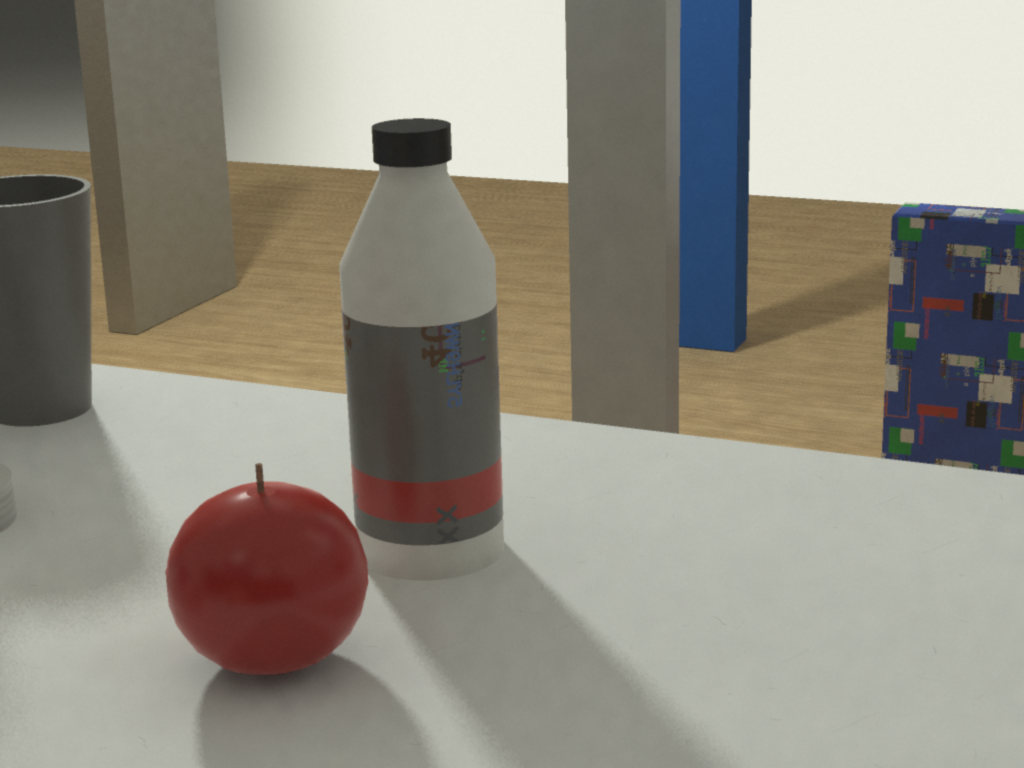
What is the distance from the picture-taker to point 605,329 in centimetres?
260.2

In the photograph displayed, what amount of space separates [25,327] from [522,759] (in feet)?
1.32

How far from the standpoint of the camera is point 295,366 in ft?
12.72

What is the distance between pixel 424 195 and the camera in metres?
0.66

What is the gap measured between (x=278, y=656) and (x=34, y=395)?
1.064 ft

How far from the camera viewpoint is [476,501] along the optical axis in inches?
27.26

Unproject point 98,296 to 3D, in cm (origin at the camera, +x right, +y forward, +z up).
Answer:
(-104.2, 446.2, 22.0)

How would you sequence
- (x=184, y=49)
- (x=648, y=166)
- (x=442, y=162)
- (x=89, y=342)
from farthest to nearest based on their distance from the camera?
(x=184, y=49)
(x=648, y=166)
(x=89, y=342)
(x=442, y=162)

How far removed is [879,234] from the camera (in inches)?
190.80

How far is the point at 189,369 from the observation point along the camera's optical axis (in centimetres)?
387.7

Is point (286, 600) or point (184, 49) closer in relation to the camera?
point (286, 600)

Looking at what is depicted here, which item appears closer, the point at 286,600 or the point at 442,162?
the point at 286,600

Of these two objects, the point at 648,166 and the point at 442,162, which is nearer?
the point at 442,162

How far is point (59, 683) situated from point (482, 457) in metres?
0.18

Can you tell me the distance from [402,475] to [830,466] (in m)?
0.22

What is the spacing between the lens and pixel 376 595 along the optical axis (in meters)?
0.68

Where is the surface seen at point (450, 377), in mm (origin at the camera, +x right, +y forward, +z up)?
(-23, 670, 2)

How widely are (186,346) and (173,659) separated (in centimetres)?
346.3

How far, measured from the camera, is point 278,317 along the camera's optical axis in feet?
13.91

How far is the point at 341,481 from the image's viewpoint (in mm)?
796

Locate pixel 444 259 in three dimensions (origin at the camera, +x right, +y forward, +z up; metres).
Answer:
(-0.025, 0.659, 0.046)

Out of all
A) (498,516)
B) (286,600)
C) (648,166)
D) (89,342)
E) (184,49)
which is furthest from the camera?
(184,49)

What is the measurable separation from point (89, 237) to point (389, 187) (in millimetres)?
266
